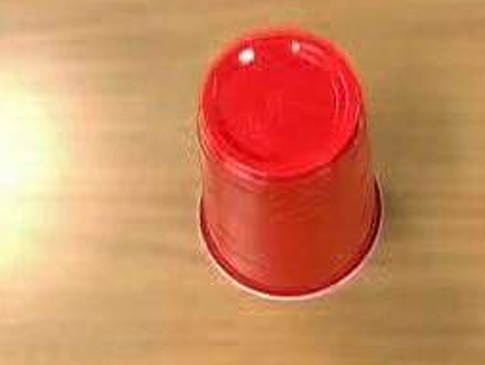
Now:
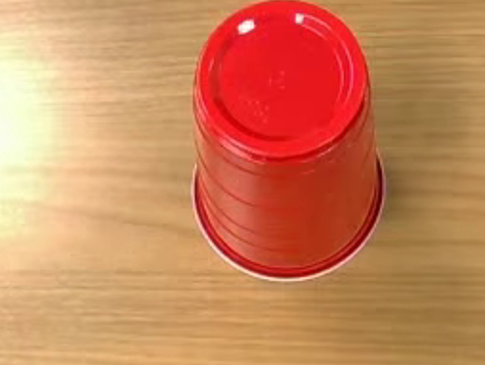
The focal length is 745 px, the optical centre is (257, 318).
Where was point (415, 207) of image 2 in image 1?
[414, 226]
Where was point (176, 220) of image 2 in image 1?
[183, 243]
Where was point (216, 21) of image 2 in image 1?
[217, 52]
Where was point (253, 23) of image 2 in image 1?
[252, 53]
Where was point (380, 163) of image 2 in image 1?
[378, 183]
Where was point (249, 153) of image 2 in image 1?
[250, 175]
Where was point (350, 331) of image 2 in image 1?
[352, 347]
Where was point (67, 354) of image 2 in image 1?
out of view
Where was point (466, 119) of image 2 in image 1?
[460, 141]
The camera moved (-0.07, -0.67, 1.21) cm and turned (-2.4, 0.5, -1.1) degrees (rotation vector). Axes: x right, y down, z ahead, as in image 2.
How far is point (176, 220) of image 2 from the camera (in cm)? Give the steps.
Match in image 1: (183, 243)
Lens distortion: small
With the camera's turn undone = (183, 243) rotated by (2.4, -0.5, 1.1) degrees = (178, 210)
Shift in y = 210 − 220 = -10 px
Pixels from centre = 210 − 318 = -108 px
Depth = (focal length × move down − pixels from centre × move ahead) ÷ shift = (745 × (-0.67) − (-108) × 1.21) ÷ (-10) = (-499.15 − (-130.68)) ÷ (-10) = -368.47 ÷ (-10) = 36.8 cm
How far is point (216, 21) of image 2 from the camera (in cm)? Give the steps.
Match in image 1: (217, 52)
Lens distortion: small
With the camera's turn undone = (217, 52) rotated by (2.4, -0.5, 1.1) degrees = (215, 15)
Shift in y = 15 − 21 = -6 px, too small to triangulate
Depth ≈ 39.3 cm
